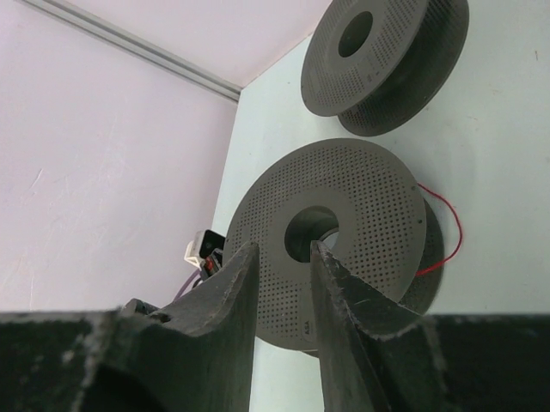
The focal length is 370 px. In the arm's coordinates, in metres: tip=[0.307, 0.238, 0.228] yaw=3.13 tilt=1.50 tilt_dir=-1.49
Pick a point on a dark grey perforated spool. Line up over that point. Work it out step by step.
Dark grey perforated spool: at (372, 87)
Where the gripper would land: (541, 325)
Offset right in the picture ~ -0.042 m
Offset up in the picture ~ 0.231 m
Picture right, in the arm's axes = (cos(yaw), sin(yaw)) = (cos(3.13), sin(3.13)) = (-1.000, 0.012)
Picture up, in the arm's axes = (-sin(yaw), cos(yaw)) = (-0.012, -1.000)
Move = offset right * picture right + offset up * picture up = -0.042 * (-1.000, 0.012) + 0.231 * (-0.012, -1.000) = (0.039, -0.232) m
Goal = tip + move = (0.307, 0.238) + (0.039, -0.232) = (0.346, 0.006) m
Distance to move = sqrt(0.039**2 + (-0.232)**2) = 0.235 m
Already lined up (within 0.02 m)? 0.235 >= 0.02, so no
